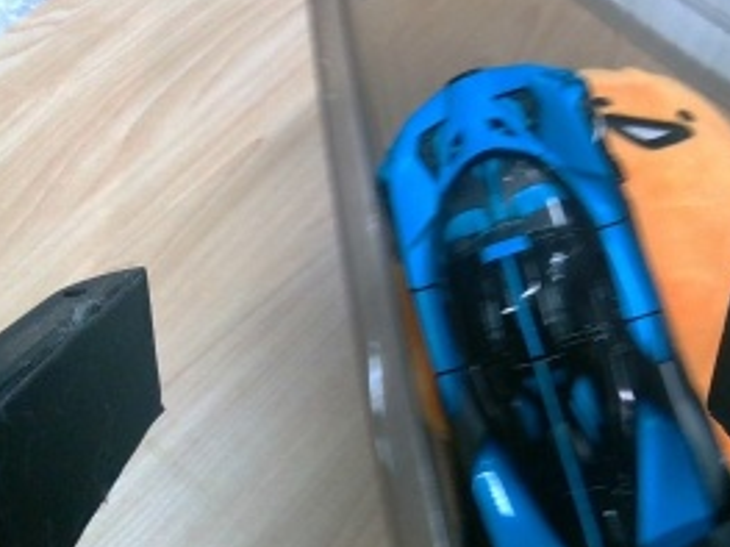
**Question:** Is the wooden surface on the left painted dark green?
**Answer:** No, it's light brown wood grain.

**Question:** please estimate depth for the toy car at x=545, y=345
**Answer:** The toy car at x=545, y=345 lies at roughly 14.7cm from the camera.

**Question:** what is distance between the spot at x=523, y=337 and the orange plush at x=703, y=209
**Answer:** The vector from the spot at x=523, y=337 to the orange plush at x=703, y=209 has a length of 9.6cm.

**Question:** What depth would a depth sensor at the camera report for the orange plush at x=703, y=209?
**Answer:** The estimated depth of the orange plush at x=703, y=209 from the camera is 19.8cm.

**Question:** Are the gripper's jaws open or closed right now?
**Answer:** The gripper is open, with its jaws at opposite sides of the view.

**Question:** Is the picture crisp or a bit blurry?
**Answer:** A bit blurry.

